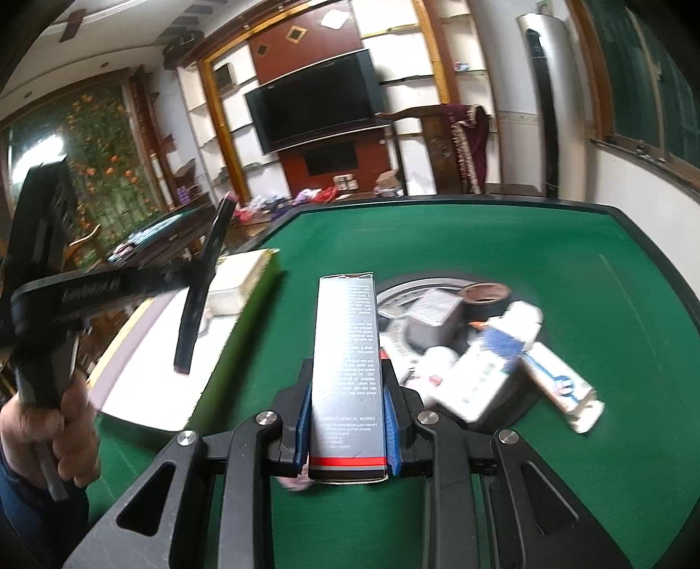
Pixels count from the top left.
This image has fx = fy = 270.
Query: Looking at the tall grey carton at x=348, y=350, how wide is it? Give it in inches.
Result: Best guess: 1.1 inches.
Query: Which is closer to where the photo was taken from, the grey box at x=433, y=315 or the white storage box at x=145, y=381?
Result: The nearer one is the grey box.
